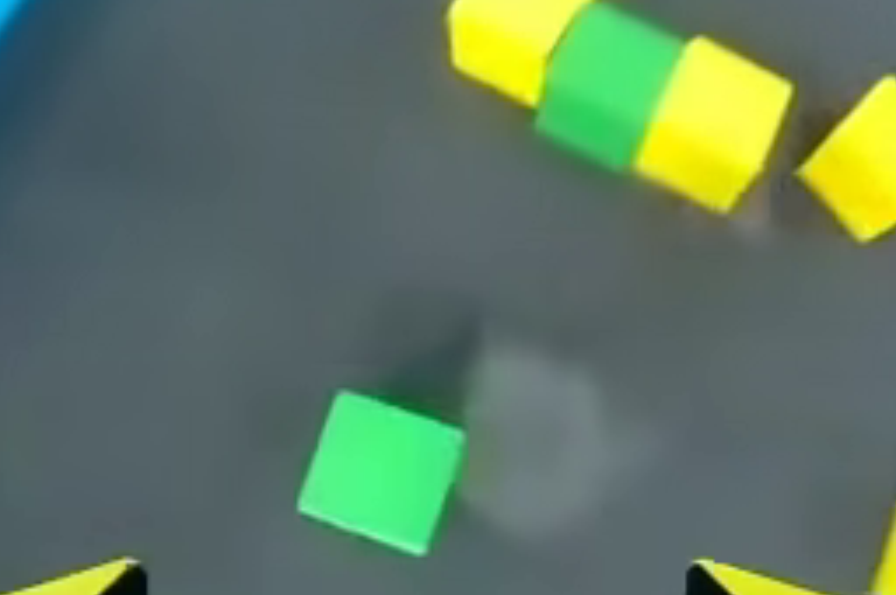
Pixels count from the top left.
**Before I do anything, I need to know how wide the green cube at 386,463 is. Tell me briefly.**
3.1 cm

**What's the depth of the green cube at 386,463 in this frame? Tell me briefly.**
Somewhere near 15.8 cm.

**Straight-line distance, the green cube at 386,463 to the yellow cube at 883,162? Tell me briefly.**
About 14.6 cm, straight-line.

**How far does the camera sit from the yellow cube at 883,162? Tell me briefly.**
Roughly 16.6 cm from the viewpoint.

